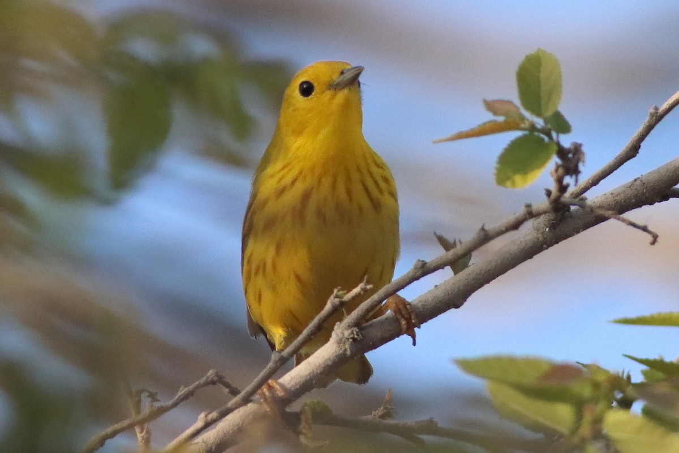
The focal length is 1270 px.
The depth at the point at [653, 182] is 0.48 m.
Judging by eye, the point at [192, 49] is 0.50 m from the camera.
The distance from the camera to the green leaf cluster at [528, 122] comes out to 0.40 m.
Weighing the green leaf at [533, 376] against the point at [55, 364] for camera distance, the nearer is the green leaf at [533, 376].
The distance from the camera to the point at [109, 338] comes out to 0.42 m.
